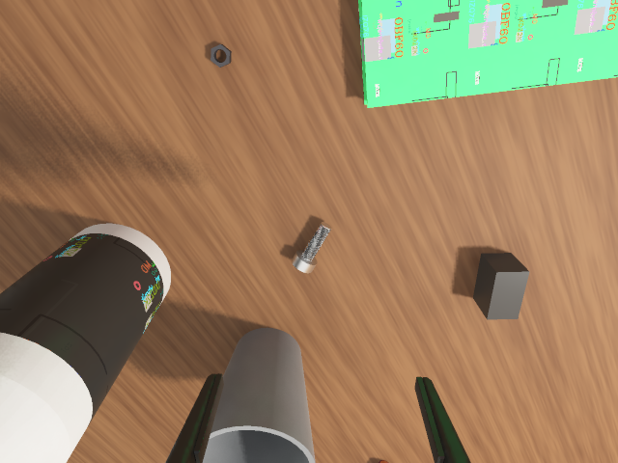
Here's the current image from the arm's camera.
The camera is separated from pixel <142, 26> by 0.199 metres.
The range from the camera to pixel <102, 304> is 0.190 metres.
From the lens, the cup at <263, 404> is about 0.210 metres away.
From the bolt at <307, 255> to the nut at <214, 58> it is 0.122 metres.
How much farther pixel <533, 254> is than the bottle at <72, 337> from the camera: 0.086 metres.
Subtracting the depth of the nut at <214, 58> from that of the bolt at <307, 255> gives 0.042 metres.
